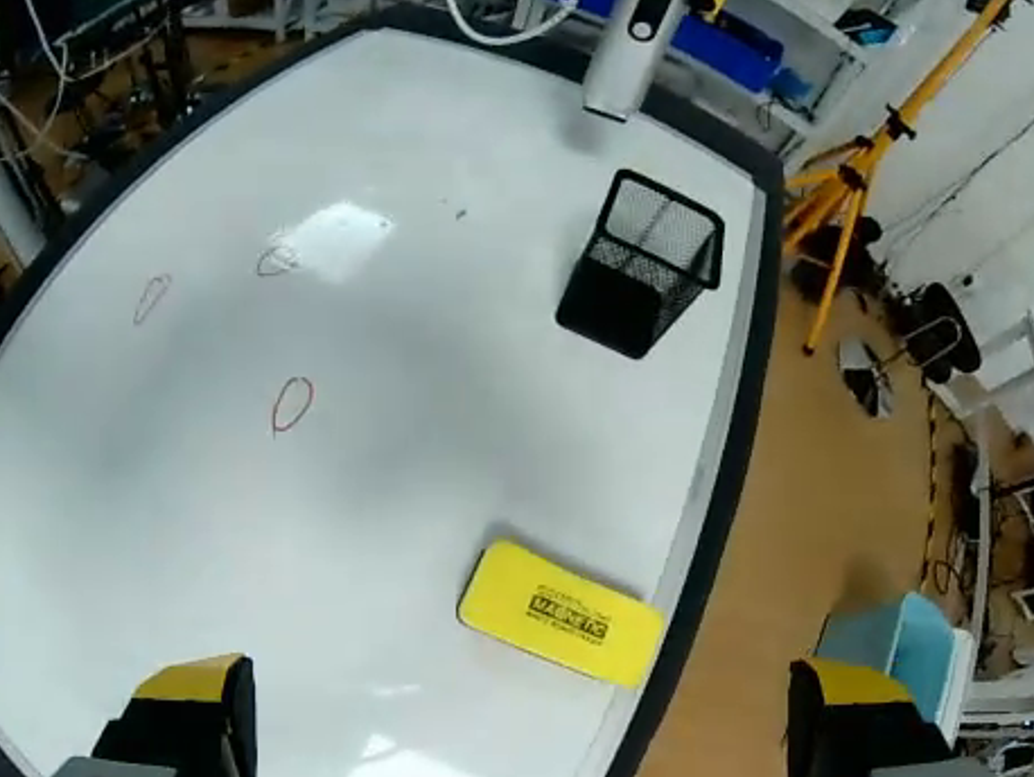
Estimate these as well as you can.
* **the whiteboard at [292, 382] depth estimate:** 10.7 inches
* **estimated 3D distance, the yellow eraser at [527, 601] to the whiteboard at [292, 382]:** 7.6 inches
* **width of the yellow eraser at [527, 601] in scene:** 1.8 inches
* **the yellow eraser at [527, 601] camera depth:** 9.4 inches
